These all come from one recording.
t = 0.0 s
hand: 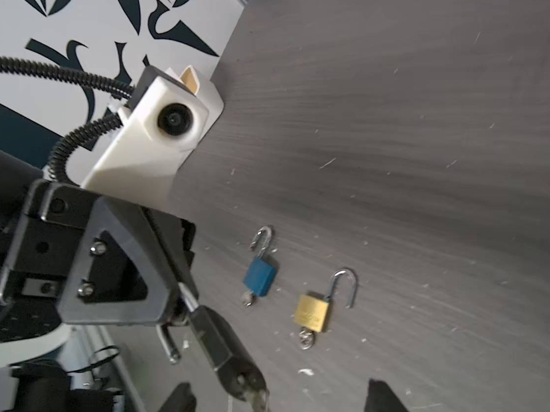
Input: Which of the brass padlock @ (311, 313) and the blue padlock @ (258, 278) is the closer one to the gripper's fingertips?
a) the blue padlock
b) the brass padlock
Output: b) the brass padlock
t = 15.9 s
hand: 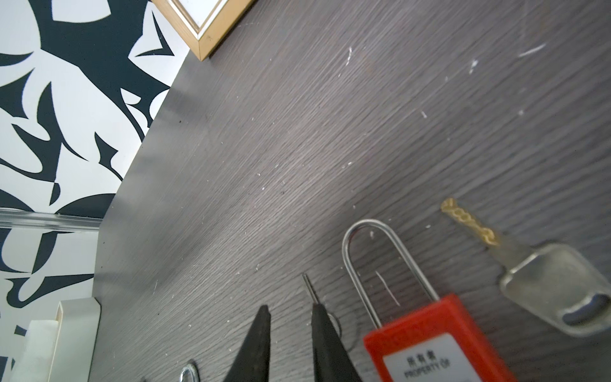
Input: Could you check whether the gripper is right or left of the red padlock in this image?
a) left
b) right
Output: a) left
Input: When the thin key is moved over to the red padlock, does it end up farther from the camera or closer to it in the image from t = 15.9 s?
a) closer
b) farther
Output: a) closer
